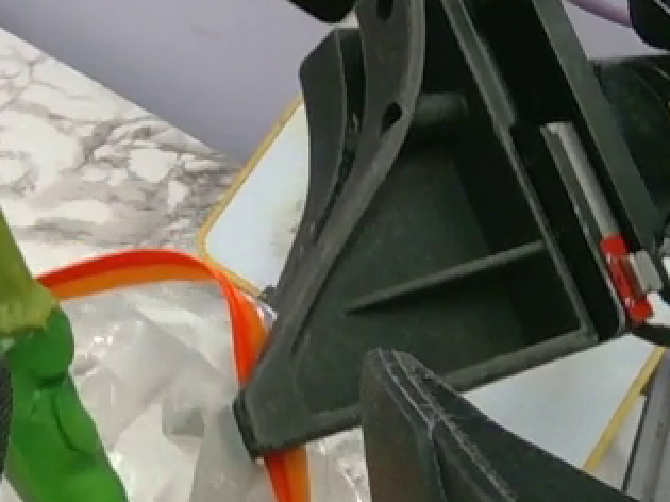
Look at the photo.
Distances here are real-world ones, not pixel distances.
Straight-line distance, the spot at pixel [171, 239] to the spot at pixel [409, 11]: 19.5 in.
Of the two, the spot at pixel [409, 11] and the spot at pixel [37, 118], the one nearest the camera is the spot at pixel [409, 11].
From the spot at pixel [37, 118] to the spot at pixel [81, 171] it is 3.2 in.
